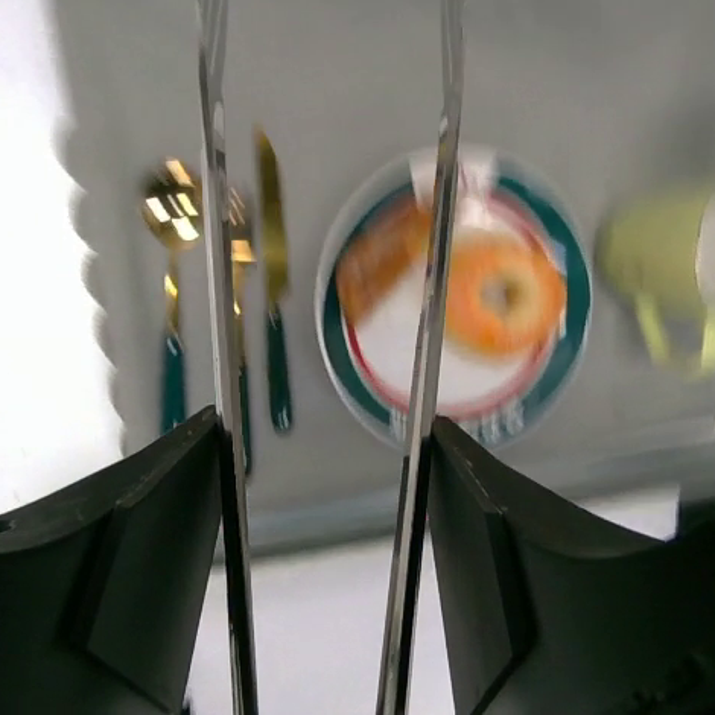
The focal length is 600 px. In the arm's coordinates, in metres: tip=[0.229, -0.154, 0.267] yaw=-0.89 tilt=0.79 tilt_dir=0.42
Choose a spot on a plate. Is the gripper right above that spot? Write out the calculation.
Plate: at (565, 350)
Going straight down, the gripper lands at: (243, 332)
Error right in the picture ≈ 0.228 m
Error up in the picture ≈ -0.014 m
Picture right, in the arm's axes = (cos(yaw), sin(yaw)) = (cos(-0.89), sin(-0.89)) = (0.629, -0.777)
Picture up, in the arm's axes = (-sin(yaw), cos(yaw)) = (0.777, 0.629)
Move = error right × picture right + error up × picture up = 0.228 × (0.629, -0.777) + (-0.014) × (0.777, 0.629) = (0.133, -0.186) m
Goal = tip + move = (0.229, -0.154) + (0.133, -0.186) = (0.362, -0.340) m
Length of the move = √(0.133² + (-0.186)²) = 0.229 m
Lined up (within 0.02 m)? 0.229 ≥ 0.02, so no
